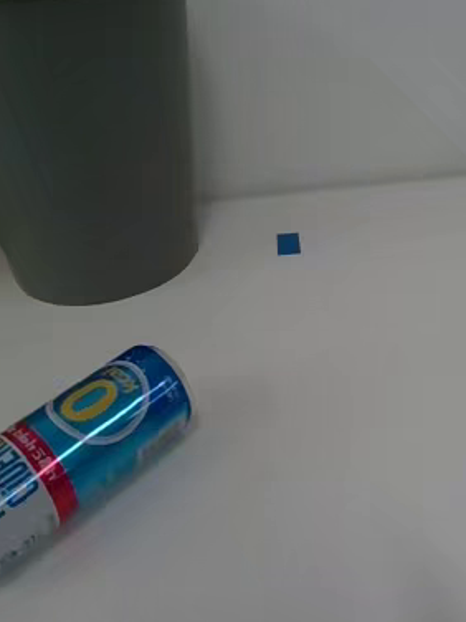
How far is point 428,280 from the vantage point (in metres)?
0.477

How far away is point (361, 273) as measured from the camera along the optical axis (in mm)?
495

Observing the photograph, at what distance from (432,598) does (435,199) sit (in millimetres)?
397

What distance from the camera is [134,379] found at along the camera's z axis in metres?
0.335

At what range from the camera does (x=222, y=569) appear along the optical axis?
297mm

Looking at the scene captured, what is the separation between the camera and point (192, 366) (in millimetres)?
421

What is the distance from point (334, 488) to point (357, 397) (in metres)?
0.069

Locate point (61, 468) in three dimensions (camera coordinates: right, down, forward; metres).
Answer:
(-0.078, 0.072, 0.302)

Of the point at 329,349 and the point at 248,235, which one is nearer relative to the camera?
the point at 329,349

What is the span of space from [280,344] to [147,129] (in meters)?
0.171

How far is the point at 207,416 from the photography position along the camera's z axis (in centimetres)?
38.1

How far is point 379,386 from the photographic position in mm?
388

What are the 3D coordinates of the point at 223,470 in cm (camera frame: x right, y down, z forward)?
(-0.5, 8.3, 34.5)

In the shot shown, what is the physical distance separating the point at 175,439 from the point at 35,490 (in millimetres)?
93

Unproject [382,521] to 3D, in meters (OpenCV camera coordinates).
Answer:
(0.070, 0.098, 0.309)

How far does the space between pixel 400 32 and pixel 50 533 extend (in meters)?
0.488

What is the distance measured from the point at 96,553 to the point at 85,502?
0.95 inches

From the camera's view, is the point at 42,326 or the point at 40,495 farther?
the point at 42,326

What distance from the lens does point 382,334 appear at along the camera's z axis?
42.8cm

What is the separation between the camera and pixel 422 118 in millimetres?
600

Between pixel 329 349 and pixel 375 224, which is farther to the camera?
pixel 375 224

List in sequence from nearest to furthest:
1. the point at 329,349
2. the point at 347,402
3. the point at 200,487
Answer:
1. the point at 200,487
2. the point at 347,402
3. the point at 329,349

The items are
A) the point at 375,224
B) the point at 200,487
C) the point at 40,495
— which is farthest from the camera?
the point at 375,224
